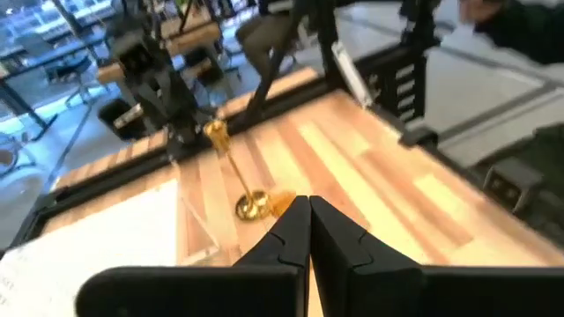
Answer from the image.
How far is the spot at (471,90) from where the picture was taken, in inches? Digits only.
85.1
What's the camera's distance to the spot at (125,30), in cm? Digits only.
43.2
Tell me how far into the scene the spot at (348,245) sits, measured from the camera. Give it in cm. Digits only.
6.7
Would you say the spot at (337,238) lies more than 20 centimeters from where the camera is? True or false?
False.
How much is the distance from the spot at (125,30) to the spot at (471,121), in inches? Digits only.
82.2
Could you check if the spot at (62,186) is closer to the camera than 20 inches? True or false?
False.
